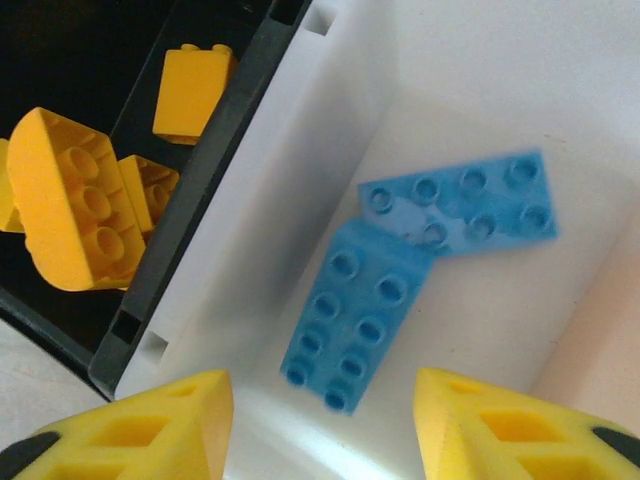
### What's the planar correction from the current tool axis to the black bin seen at (194, 193), in cm?
Left 3.2 centimeters, then up 4.0 centimeters

### how much further does the gripper need to advance to be level with the black bin seen at (194, 193)
I need it in cm.
2.4 centimeters

### Relative to my fingertips, how far to the side is the white bin seen at (480, 330), in cm?
Right 6.2 centimeters

### Robot, how far forward along the tool axis is the white bin seen at (480, 330) from your fingertips, in cm?
5.2 centimeters

